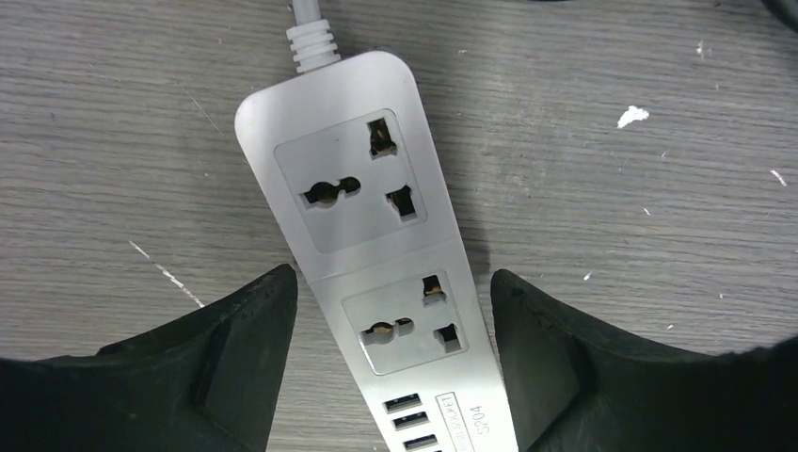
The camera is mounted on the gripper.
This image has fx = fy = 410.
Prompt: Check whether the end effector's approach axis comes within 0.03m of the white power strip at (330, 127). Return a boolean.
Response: false

